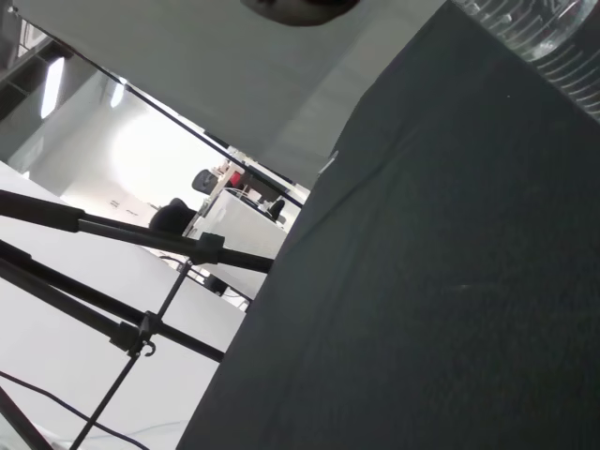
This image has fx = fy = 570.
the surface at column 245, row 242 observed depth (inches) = 99
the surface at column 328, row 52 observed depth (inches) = 72
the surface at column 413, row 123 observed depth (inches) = 20
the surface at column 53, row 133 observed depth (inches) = 257
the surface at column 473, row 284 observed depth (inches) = 10
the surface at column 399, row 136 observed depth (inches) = 20
